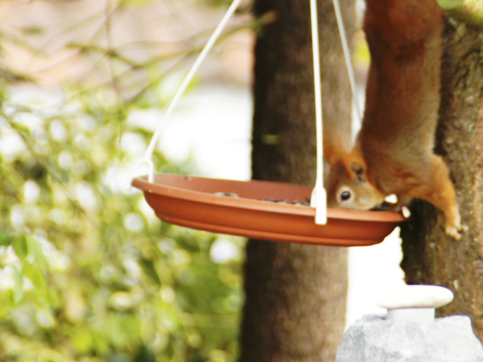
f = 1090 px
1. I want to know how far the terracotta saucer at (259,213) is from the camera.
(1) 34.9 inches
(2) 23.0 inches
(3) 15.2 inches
(1)
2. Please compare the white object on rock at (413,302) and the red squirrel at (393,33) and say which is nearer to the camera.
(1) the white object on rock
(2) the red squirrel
(1)
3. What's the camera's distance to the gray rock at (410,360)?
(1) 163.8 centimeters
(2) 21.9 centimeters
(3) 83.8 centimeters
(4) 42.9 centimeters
(3)
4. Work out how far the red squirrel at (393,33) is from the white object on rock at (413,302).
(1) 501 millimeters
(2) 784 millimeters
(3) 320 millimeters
(3)
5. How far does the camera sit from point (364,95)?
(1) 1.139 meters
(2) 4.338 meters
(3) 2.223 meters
(1)
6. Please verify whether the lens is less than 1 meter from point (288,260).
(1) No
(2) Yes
(1)
